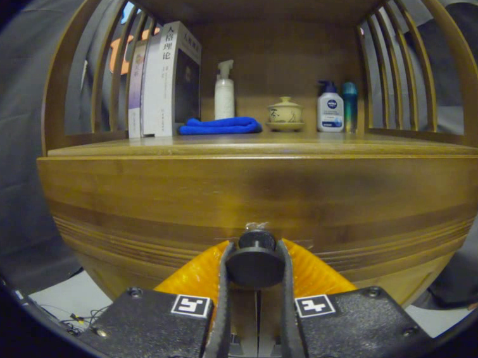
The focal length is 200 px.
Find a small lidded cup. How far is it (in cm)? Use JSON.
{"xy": [285, 114], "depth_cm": 39.8}
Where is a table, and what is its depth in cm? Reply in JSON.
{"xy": [263, 146], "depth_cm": 13.2}
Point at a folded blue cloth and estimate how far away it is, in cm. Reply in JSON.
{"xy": [220, 126], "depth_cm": 34.1}
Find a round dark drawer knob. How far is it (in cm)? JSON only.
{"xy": [254, 264], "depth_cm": 9.8}
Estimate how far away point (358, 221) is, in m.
0.132
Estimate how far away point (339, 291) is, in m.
0.070
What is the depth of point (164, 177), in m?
0.132
